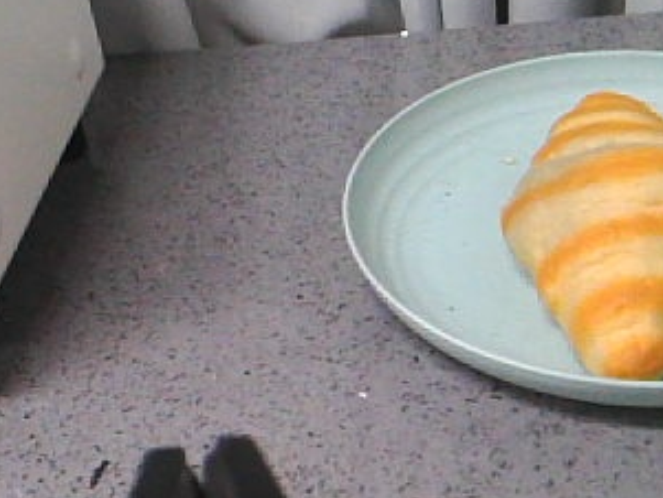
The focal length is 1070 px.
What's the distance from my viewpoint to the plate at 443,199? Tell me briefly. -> Measured from the camera, the plate at 443,199 is 45.3 centimeters away.
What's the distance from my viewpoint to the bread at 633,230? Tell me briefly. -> Measured from the camera, the bread at 633,230 is 36.2 centimeters away.
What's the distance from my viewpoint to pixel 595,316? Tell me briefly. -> Measured from the camera, pixel 595,316 is 35.5 centimeters away.
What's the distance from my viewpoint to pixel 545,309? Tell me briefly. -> Measured from the camera, pixel 545,309 is 39.2 centimeters away.
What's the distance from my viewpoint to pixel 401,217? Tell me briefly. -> Measured from the camera, pixel 401,217 is 44.3 centimeters away.
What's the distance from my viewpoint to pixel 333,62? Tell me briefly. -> Measured from the camera, pixel 333,62 is 55.9 centimeters away.
